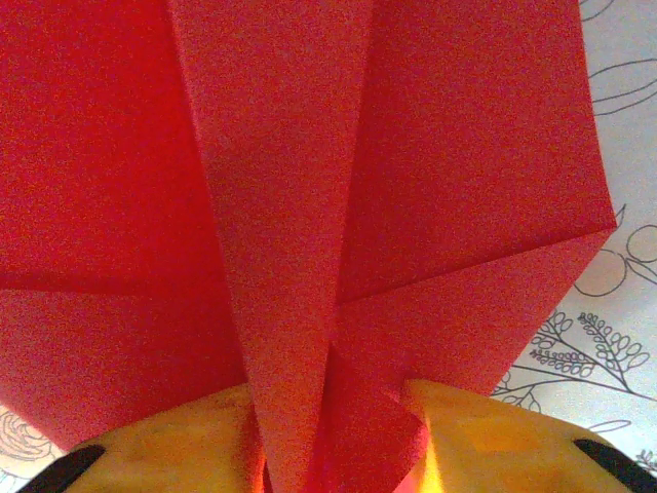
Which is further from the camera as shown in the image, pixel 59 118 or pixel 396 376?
pixel 396 376

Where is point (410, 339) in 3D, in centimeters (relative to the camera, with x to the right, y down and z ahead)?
(1.7, 2.0, 8.5)

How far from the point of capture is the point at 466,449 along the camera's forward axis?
0.061 metres

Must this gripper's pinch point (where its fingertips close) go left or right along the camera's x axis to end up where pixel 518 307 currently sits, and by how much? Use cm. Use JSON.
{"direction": "right", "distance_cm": 3.9}

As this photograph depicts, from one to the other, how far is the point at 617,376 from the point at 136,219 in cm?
10.7

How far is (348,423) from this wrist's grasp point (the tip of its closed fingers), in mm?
8

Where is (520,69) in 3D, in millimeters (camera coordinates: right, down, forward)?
(35, -33, 73)

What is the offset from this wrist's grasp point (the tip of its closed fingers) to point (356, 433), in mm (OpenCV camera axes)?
(4, 5, -6)

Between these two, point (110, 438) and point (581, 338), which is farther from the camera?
point (581, 338)

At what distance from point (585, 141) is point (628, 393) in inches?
2.32

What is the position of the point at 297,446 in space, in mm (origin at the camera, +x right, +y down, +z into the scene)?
(-7, 41, 83)

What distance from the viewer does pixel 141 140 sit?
0.068 m

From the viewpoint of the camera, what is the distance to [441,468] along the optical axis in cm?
6.4

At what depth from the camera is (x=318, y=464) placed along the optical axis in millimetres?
89

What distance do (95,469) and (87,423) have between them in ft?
0.097

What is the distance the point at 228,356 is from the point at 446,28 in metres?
0.075

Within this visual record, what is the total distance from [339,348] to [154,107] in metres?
0.057

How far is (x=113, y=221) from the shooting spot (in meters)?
0.071

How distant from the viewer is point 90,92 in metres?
0.066

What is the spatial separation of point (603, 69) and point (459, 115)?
0.091 feet

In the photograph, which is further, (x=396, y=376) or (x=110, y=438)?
(x=396, y=376)

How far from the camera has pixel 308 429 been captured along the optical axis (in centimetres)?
8.3

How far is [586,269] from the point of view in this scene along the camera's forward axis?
0.275 ft

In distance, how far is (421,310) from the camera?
8.4 cm
